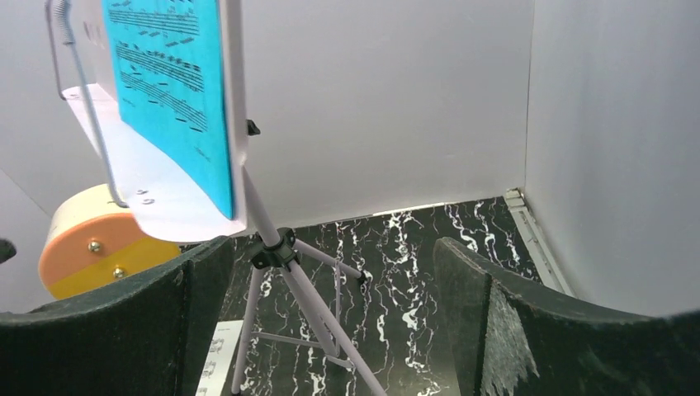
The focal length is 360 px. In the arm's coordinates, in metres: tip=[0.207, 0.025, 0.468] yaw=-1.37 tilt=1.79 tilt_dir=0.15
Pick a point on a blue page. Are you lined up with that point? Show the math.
Blue page: pixel (163, 33)
Spot straight below the gripper: below the picture
Gap right in the picture ≈ -0.066 m
Gap up in the picture ≈ 0.085 m
Picture right, in the arm's axes = (cos(yaw), sin(yaw)) = (cos(-1.37), sin(-1.37)) = (0.199, -0.980)
Picture up, in the arm's axes = (-sin(yaw), cos(yaw)) = (0.980, 0.199)
Move = gap right × picture right + gap up × picture up = -0.066 × (0.199, -0.980) + 0.085 × (0.980, 0.199) = (0.070, 0.082) m
Target = tip + move = (0.207, 0.025) + (0.070, 0.082) = (0.277, 0.107) m
Distance to move = √(0.070² + 0.082²) = 0.108 m
Lined up (within 0.02 m)? 0.108 ≥ 0.02, so no
